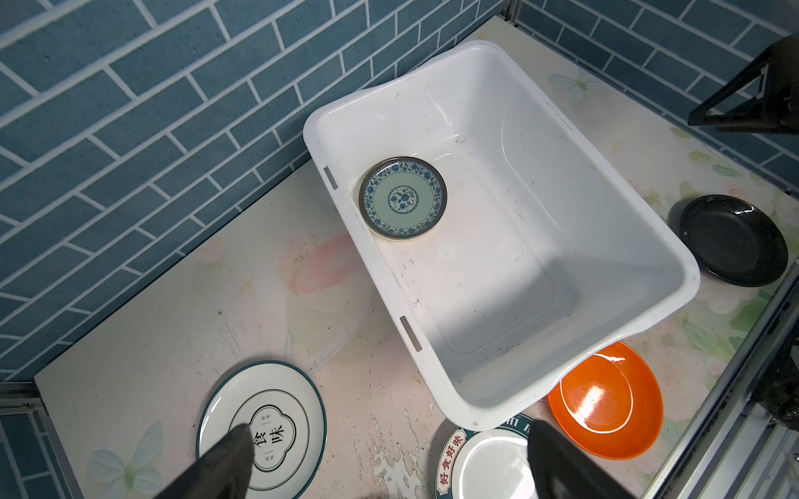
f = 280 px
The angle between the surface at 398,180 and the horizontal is 10°.
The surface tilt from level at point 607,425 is 3°.
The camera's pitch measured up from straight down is 24°.
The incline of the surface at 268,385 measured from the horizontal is 12°.
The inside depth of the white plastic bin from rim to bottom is 14cm.
